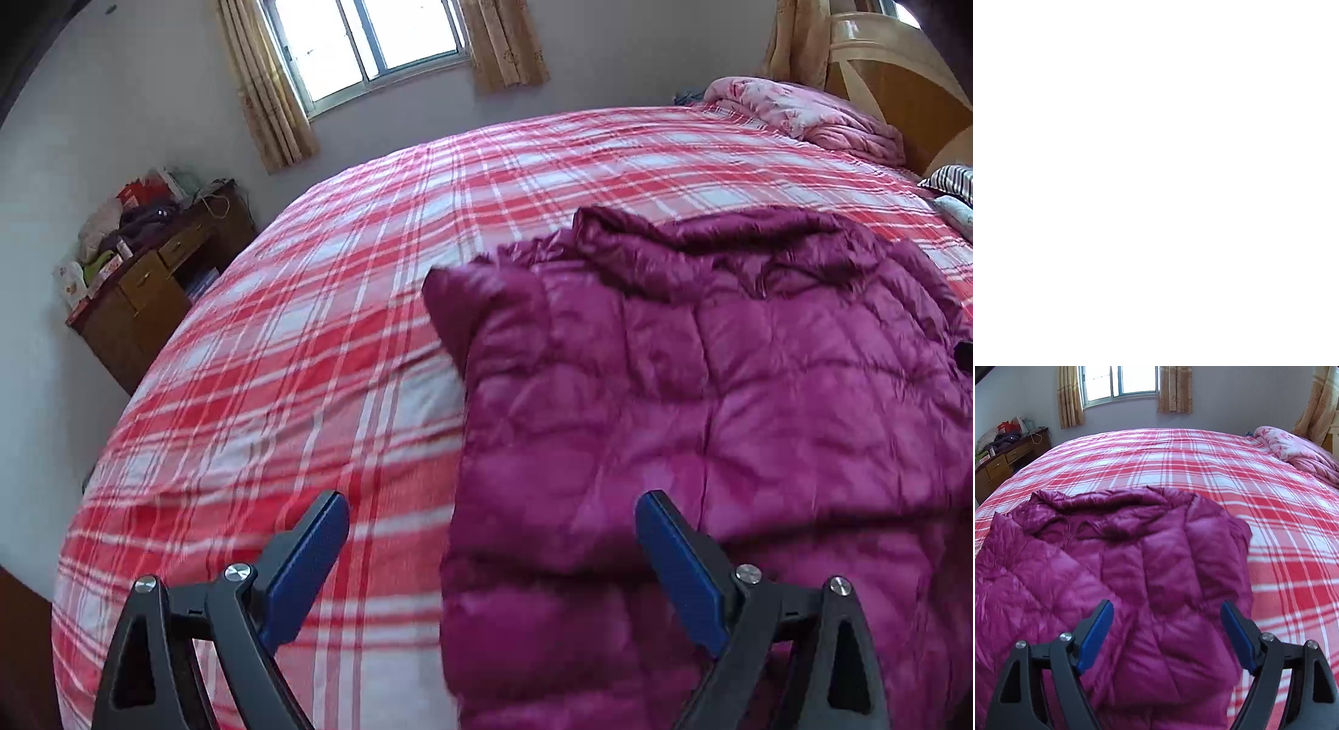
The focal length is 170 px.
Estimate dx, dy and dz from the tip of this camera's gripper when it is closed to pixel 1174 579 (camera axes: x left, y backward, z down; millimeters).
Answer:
(-7, -18, -17)

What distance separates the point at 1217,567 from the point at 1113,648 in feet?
0.357

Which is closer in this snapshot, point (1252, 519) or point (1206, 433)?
point (1252, 519)

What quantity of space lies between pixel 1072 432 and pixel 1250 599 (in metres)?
2.551

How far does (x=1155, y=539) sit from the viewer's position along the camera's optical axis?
0.172m

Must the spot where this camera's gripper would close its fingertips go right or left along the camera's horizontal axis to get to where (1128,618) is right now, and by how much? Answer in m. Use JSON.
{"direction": "left", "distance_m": 0.031}

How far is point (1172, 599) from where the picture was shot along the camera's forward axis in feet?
0.452

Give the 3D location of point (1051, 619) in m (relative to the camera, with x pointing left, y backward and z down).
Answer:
(0.099, -0.126, 0.064)

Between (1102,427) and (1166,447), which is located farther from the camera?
(1102,427)

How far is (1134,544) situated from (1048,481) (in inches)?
17.84

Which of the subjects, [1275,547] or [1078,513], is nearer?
[1275,547]

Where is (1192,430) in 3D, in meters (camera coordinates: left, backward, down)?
(-0.215, -0.912, -0.775)

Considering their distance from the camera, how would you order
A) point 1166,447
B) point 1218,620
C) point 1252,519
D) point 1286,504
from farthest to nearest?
point 1166,447 → point 1286,504 → point 1252,519 → point 1218,620

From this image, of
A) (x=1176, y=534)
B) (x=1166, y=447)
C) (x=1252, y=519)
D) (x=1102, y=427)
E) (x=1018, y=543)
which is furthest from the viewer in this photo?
(x=1102, y=427)

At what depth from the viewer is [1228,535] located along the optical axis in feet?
0.509

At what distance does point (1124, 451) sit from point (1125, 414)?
1.603 m

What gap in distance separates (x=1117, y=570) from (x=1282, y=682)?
19.8 cm

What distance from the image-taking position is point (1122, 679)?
0.321 ft

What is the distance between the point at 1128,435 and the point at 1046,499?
0.835 metres

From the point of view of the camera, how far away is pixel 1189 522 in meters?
0.183

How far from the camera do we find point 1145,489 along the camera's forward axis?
0.249 m

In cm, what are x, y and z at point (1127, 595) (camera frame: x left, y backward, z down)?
(2.6, -14.3, 4.1)

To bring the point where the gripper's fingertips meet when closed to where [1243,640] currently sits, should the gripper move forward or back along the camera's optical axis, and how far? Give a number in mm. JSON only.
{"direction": "back", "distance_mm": 57}

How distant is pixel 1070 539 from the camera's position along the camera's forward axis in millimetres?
219

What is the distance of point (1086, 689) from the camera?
85 mm

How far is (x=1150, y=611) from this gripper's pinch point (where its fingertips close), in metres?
0.018

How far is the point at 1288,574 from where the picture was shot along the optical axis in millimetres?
175
